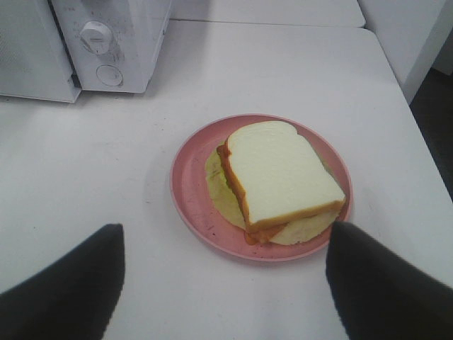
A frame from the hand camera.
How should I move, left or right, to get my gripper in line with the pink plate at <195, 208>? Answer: That's left.
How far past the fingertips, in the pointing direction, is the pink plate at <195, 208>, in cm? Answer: Roughly 25 cm.
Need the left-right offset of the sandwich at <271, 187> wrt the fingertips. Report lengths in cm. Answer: It comes to 5 cm to the right.
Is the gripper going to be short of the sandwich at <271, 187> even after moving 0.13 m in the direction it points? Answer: yes
